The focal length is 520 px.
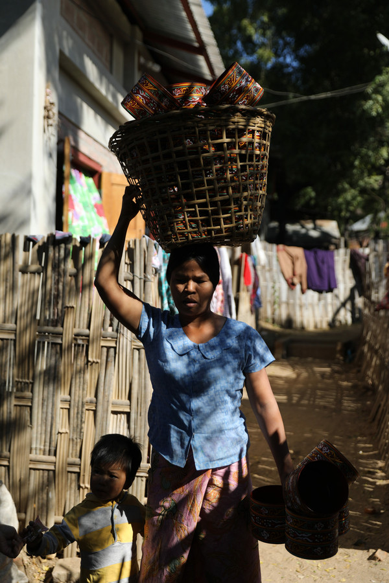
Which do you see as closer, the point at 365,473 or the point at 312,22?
the point at 365,473

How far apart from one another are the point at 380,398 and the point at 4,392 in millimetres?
4266

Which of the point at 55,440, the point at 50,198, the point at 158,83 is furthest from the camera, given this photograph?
the point at 50,198

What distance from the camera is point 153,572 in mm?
1800

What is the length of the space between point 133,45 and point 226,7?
1438cm

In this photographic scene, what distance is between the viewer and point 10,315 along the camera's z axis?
336 centimetres

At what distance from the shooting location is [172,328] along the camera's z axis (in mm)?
1920

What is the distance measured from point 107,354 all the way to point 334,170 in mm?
14326

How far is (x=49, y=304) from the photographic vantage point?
3.35 metres

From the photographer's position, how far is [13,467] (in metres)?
3.28

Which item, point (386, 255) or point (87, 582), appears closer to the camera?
point (87, 582)

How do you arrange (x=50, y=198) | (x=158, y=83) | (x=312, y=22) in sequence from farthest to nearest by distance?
(x=312, y=22)
(x=50, y=198)
(x=158, y=83)

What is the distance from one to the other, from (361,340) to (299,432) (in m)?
4.57

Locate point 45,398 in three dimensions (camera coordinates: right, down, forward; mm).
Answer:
(-958, 684, 3303)

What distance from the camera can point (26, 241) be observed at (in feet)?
11.2

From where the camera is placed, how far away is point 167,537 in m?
1.79

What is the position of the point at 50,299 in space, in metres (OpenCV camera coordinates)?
(-0.94, 0.05, 3.36)

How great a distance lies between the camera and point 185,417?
182 centimetres

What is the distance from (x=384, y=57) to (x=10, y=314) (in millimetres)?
15829

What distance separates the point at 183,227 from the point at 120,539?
137cm

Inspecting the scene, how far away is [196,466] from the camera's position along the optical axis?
1773 mm

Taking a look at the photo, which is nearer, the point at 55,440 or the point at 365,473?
the point at 55,440

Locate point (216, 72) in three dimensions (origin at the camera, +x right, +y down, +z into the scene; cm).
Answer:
(36, -361, 848)
